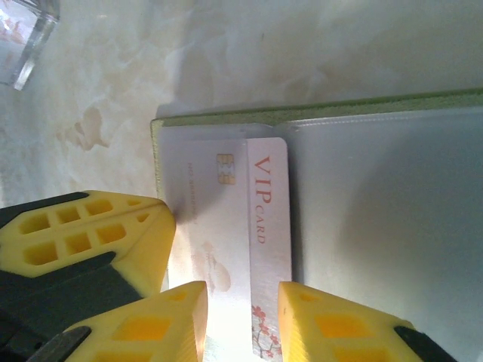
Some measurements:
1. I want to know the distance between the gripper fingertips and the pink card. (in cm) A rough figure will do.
3 cm
